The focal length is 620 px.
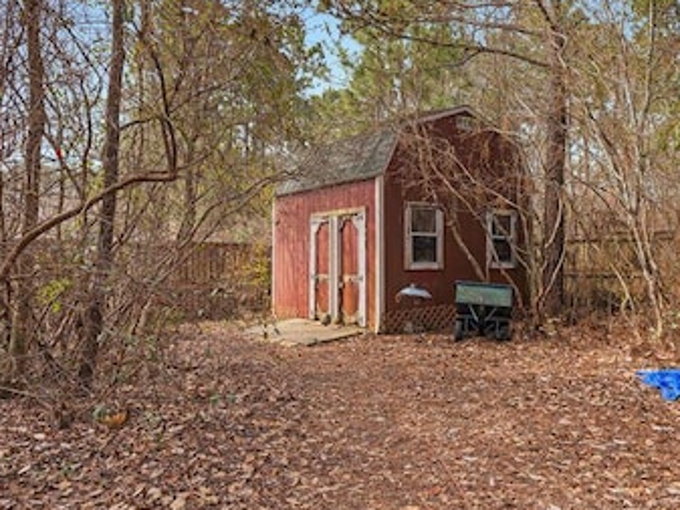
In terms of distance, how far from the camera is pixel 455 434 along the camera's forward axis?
4.89 meters

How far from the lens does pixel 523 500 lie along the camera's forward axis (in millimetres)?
3569

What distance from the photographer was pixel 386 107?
42.6 ft

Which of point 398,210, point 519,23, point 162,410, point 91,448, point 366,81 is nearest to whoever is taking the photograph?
point 91,448

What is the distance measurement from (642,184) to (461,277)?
4.18 metres

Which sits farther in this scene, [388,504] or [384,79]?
[384,79]

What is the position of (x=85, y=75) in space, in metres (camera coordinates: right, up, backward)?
(-1.96, 1.41, -5.05)

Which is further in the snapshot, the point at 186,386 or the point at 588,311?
the point at 588,311

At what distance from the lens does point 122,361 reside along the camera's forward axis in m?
5.67

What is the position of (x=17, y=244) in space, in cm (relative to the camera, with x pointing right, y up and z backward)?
(-196, 7, -404)

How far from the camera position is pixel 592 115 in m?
7.69

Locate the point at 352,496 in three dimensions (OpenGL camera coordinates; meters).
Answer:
(0.09, -1.47, -3.83)

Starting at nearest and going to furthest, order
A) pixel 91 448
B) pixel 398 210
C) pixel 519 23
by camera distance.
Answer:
1. pixel 91 448
2. pixel 519 23
3. pixel 398 210

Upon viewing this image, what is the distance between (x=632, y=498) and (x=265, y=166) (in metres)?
4.42

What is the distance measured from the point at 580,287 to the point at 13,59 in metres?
8.23

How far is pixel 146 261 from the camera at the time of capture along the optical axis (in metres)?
5.55

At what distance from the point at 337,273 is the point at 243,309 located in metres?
3.29

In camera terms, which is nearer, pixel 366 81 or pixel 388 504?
pixel 388 504

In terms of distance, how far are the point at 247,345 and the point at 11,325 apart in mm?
4644

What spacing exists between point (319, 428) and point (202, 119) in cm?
279

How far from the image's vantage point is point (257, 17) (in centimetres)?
539

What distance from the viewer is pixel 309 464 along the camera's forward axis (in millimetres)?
4400

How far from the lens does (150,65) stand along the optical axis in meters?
5.44
